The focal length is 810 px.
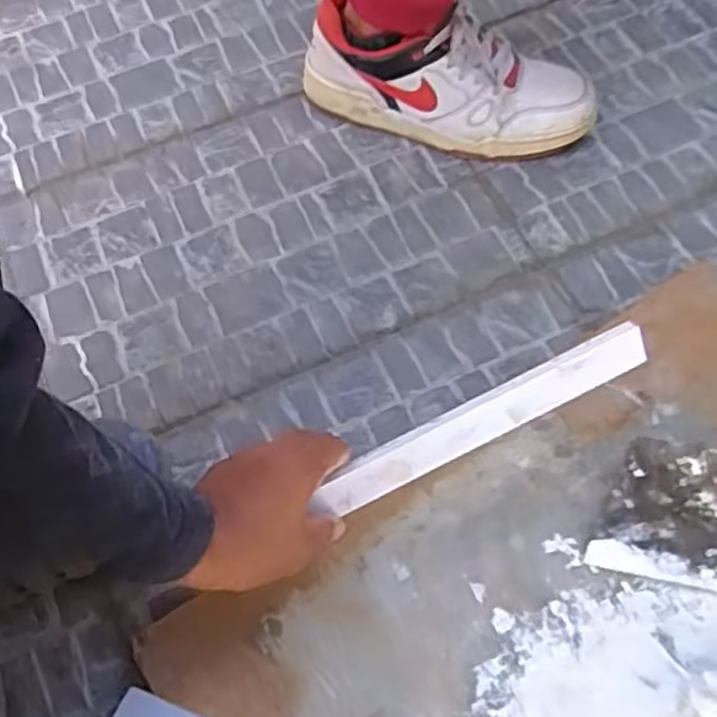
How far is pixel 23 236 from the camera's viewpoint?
0.79 meters

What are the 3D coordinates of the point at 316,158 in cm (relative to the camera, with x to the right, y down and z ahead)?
(-4.4, -20.9, 83.5)

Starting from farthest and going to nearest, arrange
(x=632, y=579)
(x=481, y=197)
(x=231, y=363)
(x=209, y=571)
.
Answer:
(x=481, y=197) > (x=231, y=363) > (x=632, y=579) > (x=209, y=571)

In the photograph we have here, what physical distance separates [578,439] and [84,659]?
41.9 cm

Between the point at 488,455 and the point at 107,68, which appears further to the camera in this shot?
the point at 107,68

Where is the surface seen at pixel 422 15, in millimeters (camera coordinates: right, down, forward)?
(58, -313, 730)

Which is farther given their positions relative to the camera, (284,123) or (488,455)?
(284,123)

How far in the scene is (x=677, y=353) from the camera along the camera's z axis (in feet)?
2.34

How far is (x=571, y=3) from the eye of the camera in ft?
3.12

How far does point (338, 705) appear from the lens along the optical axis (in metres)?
0.58

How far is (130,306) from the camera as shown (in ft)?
2.44

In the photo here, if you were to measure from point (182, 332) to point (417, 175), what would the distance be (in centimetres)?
28.6

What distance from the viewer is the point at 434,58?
2.501 feet

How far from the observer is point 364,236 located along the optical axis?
2.577 feet

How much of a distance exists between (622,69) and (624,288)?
0.29 meters

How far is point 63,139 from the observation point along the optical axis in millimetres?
848

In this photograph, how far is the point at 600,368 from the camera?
1.845 ft

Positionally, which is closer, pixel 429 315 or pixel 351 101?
pixel 429 315

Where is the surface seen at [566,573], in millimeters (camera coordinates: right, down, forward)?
(153, 159, 625)

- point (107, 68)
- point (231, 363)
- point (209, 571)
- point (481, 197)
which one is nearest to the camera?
point (209, 571)

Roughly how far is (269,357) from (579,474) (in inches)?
10.79

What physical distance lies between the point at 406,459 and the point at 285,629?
6.42 inches

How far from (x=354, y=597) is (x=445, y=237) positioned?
34.7 cm
